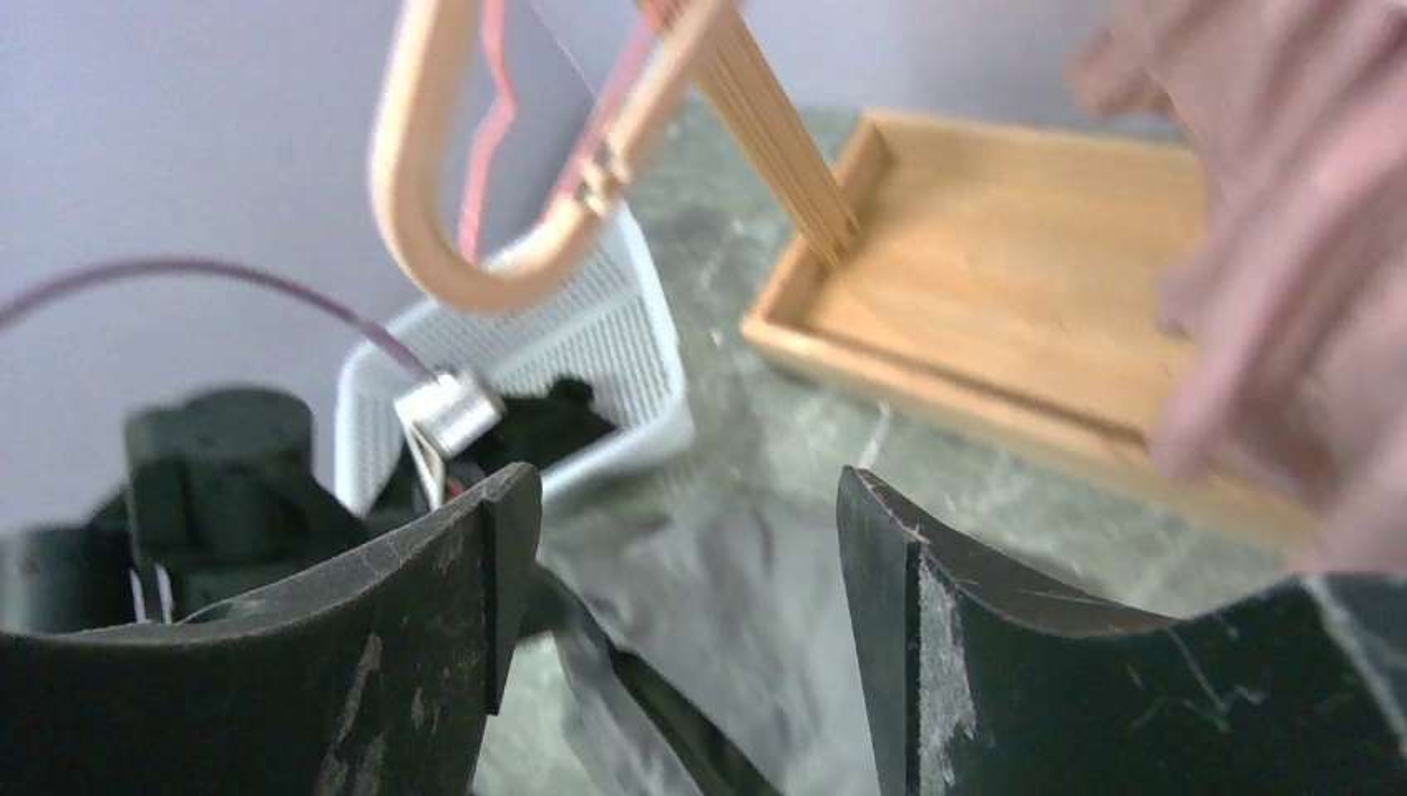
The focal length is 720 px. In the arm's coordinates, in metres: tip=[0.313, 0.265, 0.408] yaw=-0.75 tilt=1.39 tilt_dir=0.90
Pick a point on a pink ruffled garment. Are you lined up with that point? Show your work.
Pink ruffled garment: at (1273, 75)
Where the gripper would land if it went straight down: (963, 693)
Gap right in the picture ≈ 0.168 m
Gap up in the picture ≈ 0.158 m
Picture right, in the arm's axes = (cos(yaw), sin(yaw)) = (cos(-0.75), sin(-0.75)) = (0.732, -0.682)
Picture up, in the arm's axes = (-sin(yaw), cos(yaw)) = (0.682, 0.732)
Move = gap right × picture right + gap up × picture up = 0.168 × (0.732, -0.682) + 0.158 × (0.682, 0.732) = (0.231, 0.001) m
New position = tip + move = (0.313, 0.265) + (0.231, 0.001) = (0.544, 0.266) m
Distance to move = √(0.231² + 0.001²) = 0.231 m
Lined up (within 0.02 m)? 0.231 ≥ 0.02, so no
